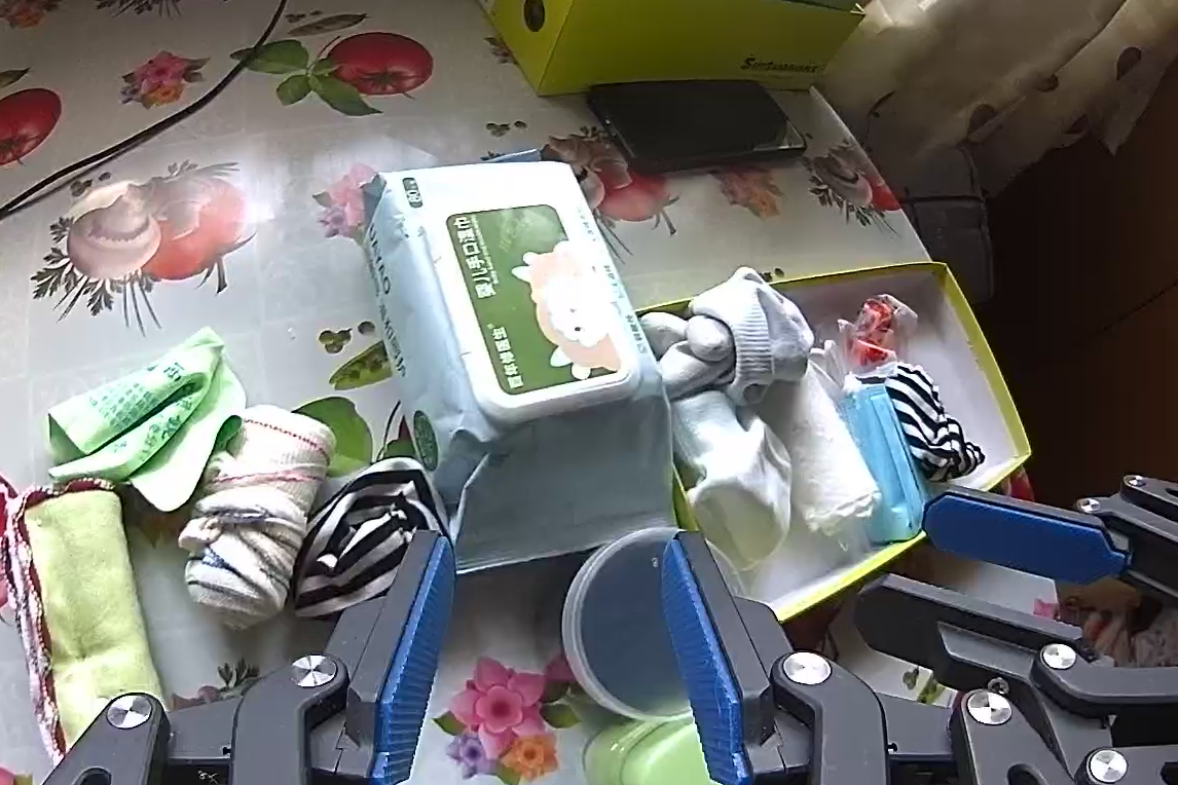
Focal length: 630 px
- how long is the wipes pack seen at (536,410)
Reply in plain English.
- close to 16.7 cm
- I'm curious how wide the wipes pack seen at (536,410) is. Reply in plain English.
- 9.7 cm
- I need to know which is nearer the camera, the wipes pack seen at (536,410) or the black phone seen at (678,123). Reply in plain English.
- Going with the wipes pack.
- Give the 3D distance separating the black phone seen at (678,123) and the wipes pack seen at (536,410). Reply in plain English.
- approx 27.0 cm
